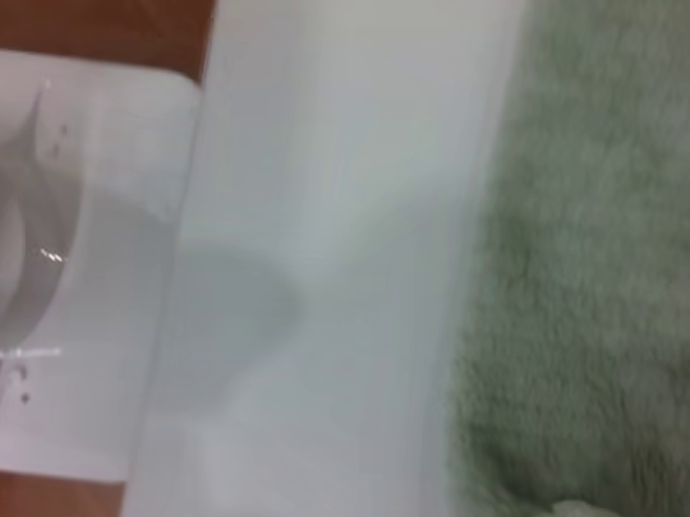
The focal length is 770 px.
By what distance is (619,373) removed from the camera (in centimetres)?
22.3

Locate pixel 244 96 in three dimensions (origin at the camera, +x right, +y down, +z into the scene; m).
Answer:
(-0.030, -0.048, 0.231)

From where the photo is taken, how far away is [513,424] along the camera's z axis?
223 mm

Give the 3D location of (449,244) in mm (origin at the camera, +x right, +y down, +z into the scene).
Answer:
(31, -4, 229)

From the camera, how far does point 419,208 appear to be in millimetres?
229

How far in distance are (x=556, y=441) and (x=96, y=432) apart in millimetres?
146

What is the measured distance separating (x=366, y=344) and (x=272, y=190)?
5.3cm

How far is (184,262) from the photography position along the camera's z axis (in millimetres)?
231

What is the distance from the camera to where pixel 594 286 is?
0.22m

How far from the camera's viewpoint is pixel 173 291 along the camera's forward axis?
231mm

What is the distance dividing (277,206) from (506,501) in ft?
0.36

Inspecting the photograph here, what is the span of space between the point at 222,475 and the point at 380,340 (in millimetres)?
61

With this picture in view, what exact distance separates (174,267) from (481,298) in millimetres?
91

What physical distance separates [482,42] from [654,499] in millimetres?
142

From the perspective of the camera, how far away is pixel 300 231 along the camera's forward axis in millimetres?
230

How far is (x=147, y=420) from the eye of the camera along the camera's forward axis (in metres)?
0.23

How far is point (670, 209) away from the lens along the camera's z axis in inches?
8.81

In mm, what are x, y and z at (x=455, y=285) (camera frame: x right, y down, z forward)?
(33, 8, 229)
